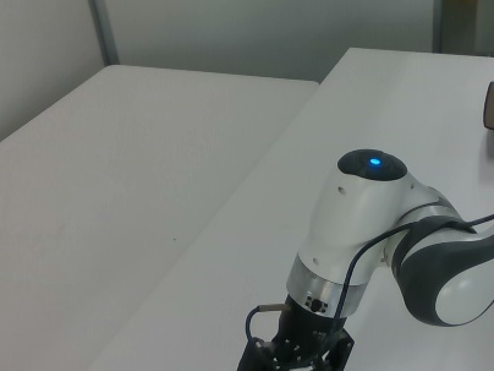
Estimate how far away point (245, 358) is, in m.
0.871
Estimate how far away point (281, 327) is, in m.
0.861
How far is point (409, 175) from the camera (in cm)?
76.4
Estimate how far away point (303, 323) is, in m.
0.836
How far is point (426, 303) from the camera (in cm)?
73.9
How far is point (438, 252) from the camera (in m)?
0.734
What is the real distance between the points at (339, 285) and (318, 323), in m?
0.060
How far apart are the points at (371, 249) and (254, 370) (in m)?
0.207
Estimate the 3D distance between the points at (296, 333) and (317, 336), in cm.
2.4
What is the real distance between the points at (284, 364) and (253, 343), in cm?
4.8
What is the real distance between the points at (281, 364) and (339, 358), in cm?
8.5
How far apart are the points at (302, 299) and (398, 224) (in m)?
0.132
